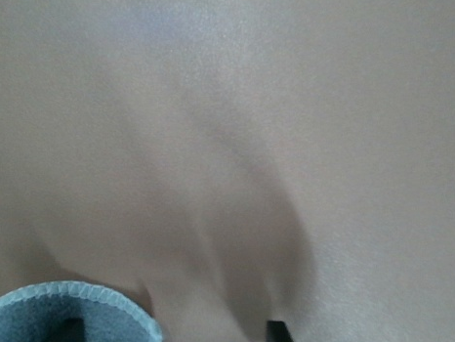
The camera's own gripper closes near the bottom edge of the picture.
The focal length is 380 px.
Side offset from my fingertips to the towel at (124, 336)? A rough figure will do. 2 centimetres to the left
